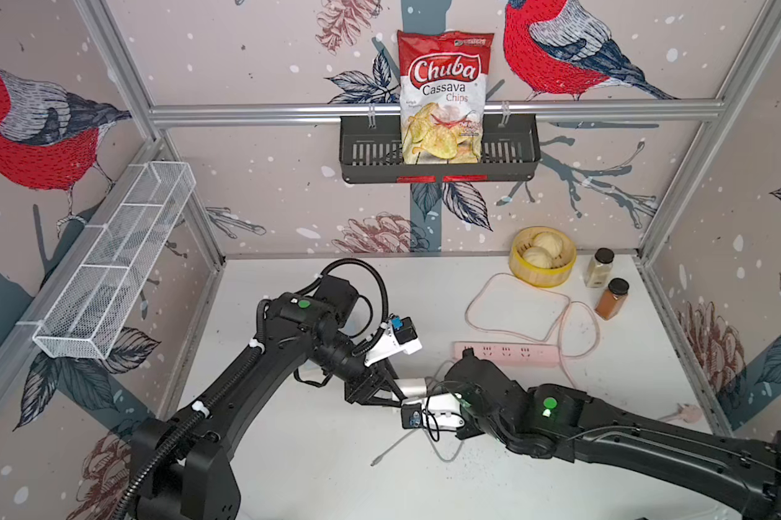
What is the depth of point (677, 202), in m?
1.11
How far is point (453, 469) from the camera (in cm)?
86.8
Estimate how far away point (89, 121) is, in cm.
81.3
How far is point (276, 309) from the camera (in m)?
0.59
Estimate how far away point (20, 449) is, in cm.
65.8
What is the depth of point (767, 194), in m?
0.85
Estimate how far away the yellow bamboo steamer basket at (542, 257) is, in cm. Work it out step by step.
Actual size ≈ 17.9 cm
Edges: (508, 257), (575, 257)
Size in the image = 575 - 508 = 67 px
Focal length ≈ 450 px
Depth = focal length · actual size / size in the image = 450 · 17.9 / 67 = 120.2 cm
